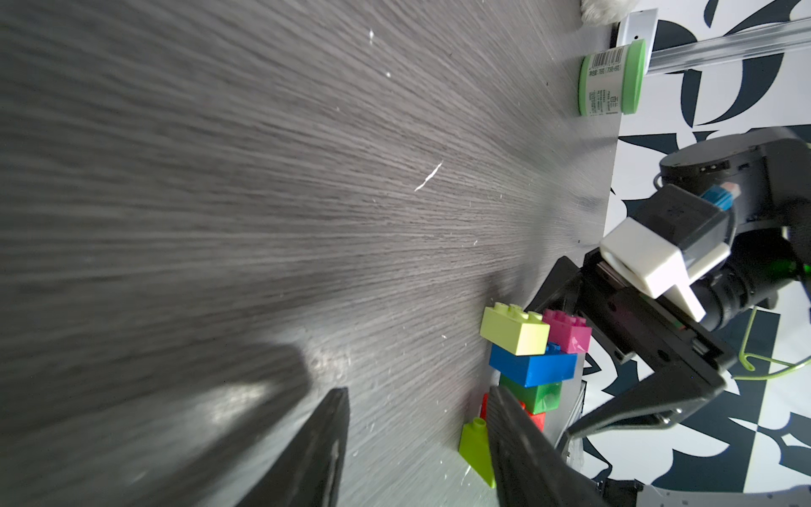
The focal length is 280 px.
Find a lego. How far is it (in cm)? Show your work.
Position in the image: (516, 330)
Opposite edges: (509, 351), (520, 307)
Span in the image = sqrt((520 - 509)**2 + (351 - 307)**2) = 45 px
Real span ~ 2.8 cm
Depth = focal length * real span / span in the image = 280 * 2.8 / 45 = 17.4 cm
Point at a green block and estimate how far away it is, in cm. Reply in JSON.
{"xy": [474, 446], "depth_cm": 19.5}
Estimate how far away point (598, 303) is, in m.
0.231
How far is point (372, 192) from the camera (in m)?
0.108
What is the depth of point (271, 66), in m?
0.076
